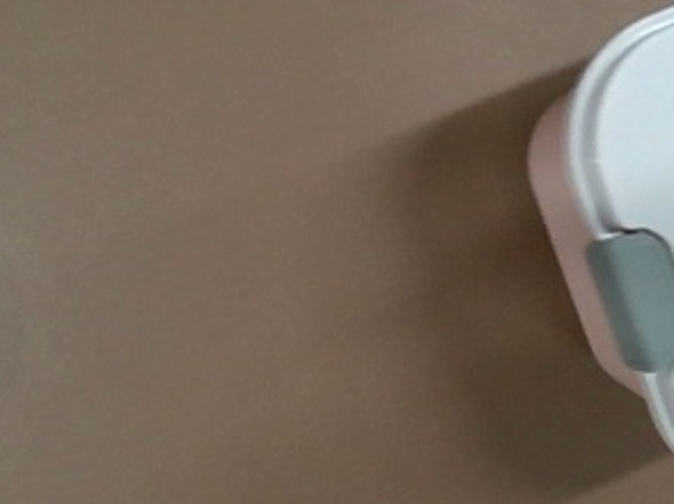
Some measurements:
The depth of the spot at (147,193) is 20.5 in.
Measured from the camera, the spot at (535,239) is 21.6 in away.
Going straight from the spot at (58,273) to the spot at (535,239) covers 11.2 in.
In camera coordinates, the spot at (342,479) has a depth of 21.4 in.
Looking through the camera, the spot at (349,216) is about 21.1 in away.
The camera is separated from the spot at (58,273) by 20.4 in.
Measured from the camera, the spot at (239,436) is 21.0 in away.
